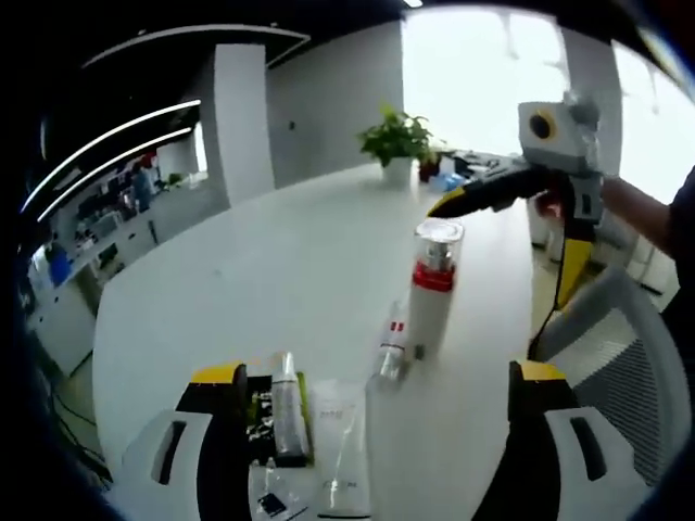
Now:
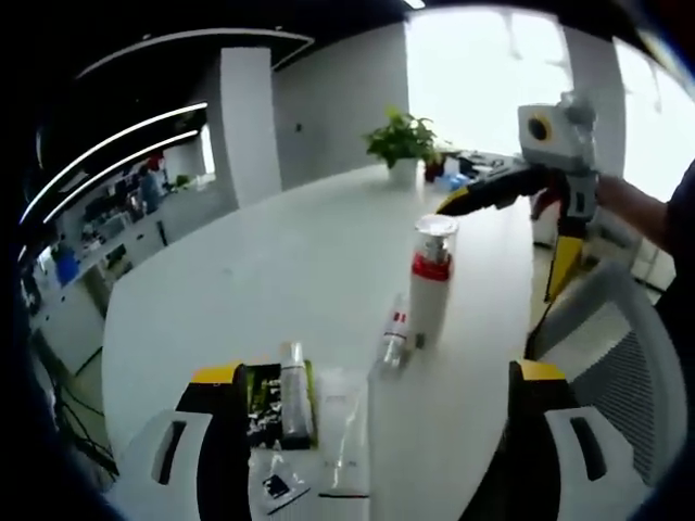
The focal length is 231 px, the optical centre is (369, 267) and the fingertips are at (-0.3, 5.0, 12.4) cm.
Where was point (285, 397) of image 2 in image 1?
[276, 413]
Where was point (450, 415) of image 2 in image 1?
[452, 428]
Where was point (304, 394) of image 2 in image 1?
[297, 410]
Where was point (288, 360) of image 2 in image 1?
[279, 374]
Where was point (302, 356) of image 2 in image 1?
[294, 368]
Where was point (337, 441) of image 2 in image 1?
[334, 459]
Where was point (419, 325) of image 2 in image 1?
[419, 335]
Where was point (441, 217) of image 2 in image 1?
[444, 222]
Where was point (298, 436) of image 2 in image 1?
[292, 455]
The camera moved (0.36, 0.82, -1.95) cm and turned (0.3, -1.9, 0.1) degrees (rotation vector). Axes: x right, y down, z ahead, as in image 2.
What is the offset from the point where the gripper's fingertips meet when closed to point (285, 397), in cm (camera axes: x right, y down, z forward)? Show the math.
Match in image 1: (276, 413)
Lens distortion: too large to triangulate
Depth by eye: about 19.5 cm
Right of the camera: about -8.6 cm
Down from the camera: about 13.2 cm
From the fingertips = (right, down, depth) - fingertips = (-8.6, 13.2, 19.5) - (-0.3, 5.0, 12.4) = (-8.3, 8.2, 7.1) cm
Would closing now pinch that exact spot? no
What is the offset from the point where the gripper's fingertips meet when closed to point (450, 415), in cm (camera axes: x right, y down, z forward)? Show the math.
Match in image 1: (452, 428)
Lens distortion: too large to triangulate
Depth by eye: about 19.4 cm
Right of the camera: about 8.4 cm
Down from the camera: about 15.4 cm
From the fingertips = (right, down, depth) - fingertips = (8.4, 15.4, 19.4) - (-0.3, 5.0, 12.4) = (8.7, 10.4, 7.0) cm
Would closing now pinch that exact spot? no
